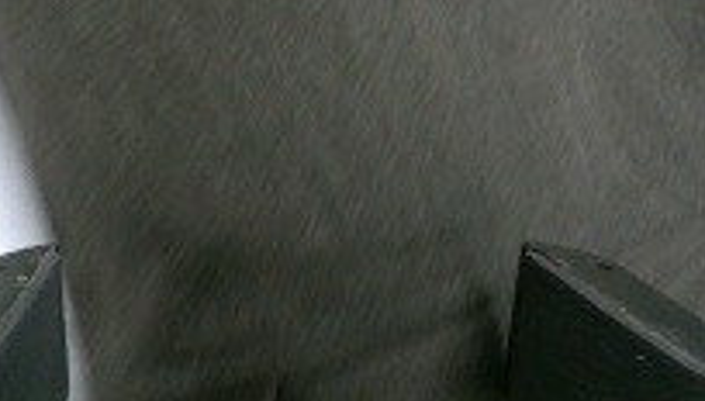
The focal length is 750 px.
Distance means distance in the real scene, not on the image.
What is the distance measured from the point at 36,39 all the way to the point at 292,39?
0.047m

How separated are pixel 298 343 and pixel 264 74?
0.159ft

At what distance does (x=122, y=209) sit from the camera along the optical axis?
121mm

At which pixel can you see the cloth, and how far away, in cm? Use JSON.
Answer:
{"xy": [392, 140], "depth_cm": 14.5}

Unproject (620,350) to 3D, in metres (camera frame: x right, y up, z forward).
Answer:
(0.029, -0.017, 0.087)

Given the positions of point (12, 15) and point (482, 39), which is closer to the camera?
point (12, 15)

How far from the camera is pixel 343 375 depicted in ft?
0.415

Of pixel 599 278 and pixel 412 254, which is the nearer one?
pixel 599 278

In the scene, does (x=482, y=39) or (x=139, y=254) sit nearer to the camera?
(x=139, y=254)

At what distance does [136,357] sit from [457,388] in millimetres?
56

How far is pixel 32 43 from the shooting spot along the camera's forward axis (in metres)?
0.127

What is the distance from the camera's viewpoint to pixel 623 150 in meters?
0.193

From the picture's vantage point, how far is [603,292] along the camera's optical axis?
9.3 cm

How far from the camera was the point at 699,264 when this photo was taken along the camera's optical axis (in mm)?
195

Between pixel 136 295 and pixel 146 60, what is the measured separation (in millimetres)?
41

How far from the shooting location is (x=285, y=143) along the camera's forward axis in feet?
0.435

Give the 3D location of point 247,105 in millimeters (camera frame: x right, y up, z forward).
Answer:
(-19, 17, 132)

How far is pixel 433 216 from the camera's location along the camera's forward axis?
0.144 m
